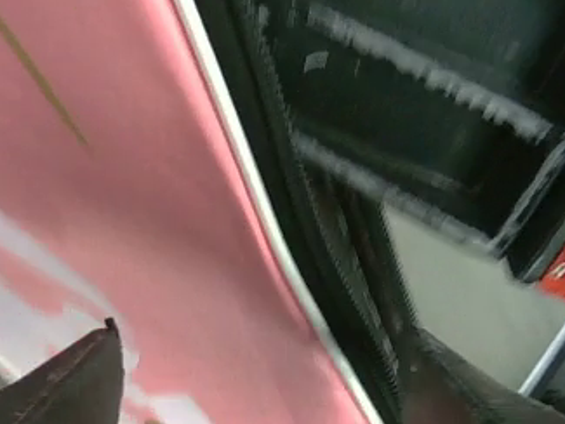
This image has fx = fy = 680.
The z-distance from the camera to pixel (115,77) is 13.1 centimeters.
The 3D distance between pixel (113,400) and pixel (207,122) comes to 6.3 centimeters.
The distance between the lens and pixel (564,353) is 54.0 centimeters.
